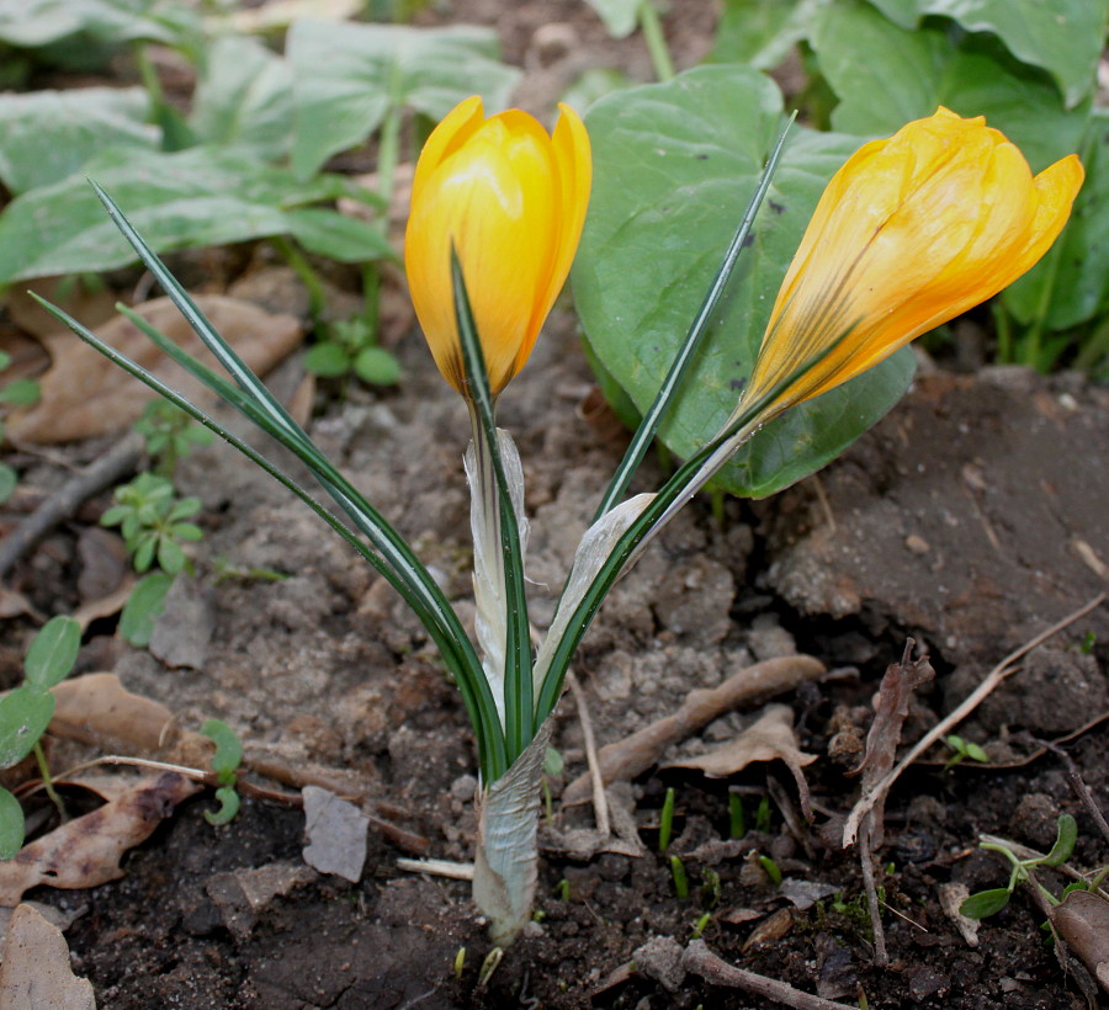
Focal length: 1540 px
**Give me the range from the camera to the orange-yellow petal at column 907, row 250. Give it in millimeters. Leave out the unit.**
237

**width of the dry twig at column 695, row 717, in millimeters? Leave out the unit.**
6

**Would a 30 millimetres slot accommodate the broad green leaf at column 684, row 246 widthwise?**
No

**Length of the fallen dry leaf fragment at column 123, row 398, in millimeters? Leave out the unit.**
78

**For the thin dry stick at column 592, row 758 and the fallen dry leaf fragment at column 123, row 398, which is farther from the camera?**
fallen dry leaf fragment

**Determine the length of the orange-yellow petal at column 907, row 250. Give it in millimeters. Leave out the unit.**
63

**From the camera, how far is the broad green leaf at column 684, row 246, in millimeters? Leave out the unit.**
297

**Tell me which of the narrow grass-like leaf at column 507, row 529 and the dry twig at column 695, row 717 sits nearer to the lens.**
narrow grass-like leaf

